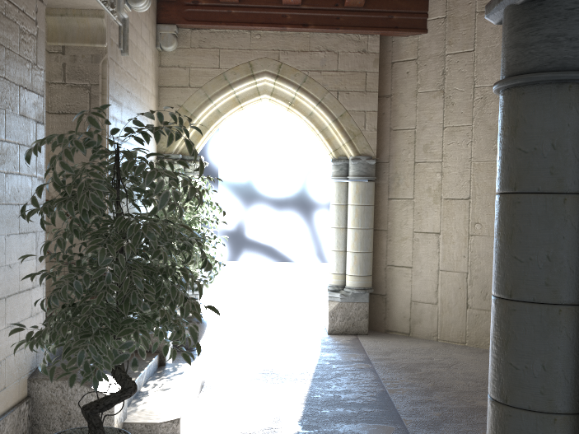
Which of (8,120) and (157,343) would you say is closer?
(157,343)

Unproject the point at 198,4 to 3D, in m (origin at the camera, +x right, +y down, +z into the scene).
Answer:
(-0.85, -1.99, 7.00)

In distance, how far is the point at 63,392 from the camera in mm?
3546

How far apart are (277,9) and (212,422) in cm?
423

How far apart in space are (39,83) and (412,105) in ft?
13.9

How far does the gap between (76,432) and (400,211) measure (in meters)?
4.81

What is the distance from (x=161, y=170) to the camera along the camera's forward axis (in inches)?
118

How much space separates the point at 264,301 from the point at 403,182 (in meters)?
3.15

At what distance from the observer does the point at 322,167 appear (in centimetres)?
903

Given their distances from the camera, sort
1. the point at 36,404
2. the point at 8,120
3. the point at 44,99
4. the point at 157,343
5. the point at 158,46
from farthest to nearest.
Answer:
the point at 158,46
the point at 44,99
the point at 36,404
the point at 8,120
the point at 157,343

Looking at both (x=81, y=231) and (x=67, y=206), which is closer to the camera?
(x=67, y=206)

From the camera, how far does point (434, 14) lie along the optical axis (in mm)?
6964

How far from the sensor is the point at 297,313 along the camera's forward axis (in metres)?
8.58

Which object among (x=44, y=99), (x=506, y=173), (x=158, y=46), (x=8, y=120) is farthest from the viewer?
(x=158, y=46)

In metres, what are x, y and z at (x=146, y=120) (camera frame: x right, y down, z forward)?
(-1.26, -0.85, 6.53)

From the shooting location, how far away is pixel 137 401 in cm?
417

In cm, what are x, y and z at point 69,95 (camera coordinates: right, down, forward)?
(-150, -83, 509)

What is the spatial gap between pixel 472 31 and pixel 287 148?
3014mm

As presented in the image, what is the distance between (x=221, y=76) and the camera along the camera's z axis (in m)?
7.14

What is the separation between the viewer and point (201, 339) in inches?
248

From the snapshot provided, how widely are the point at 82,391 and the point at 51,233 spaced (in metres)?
1.84

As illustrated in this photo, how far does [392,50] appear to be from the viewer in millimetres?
7302

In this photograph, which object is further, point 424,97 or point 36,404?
point 424,97
